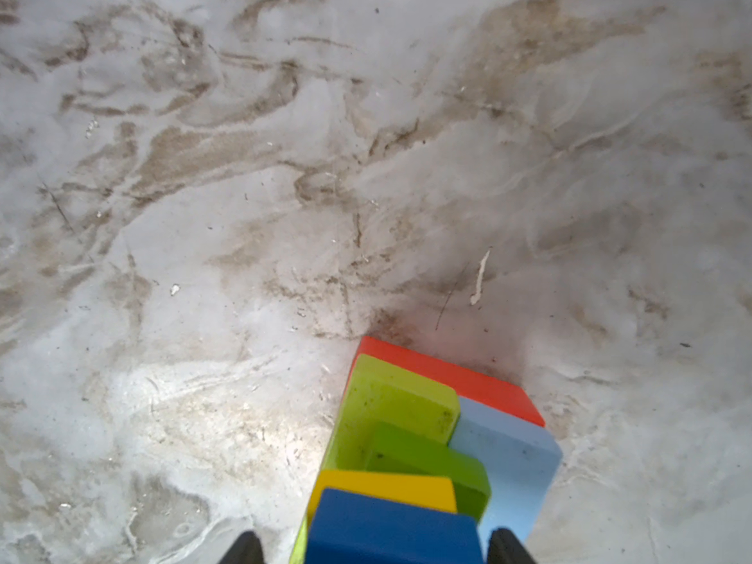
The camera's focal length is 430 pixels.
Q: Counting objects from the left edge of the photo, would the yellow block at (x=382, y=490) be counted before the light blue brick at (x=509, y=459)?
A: yes
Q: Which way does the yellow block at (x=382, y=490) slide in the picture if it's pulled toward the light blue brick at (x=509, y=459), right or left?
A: right
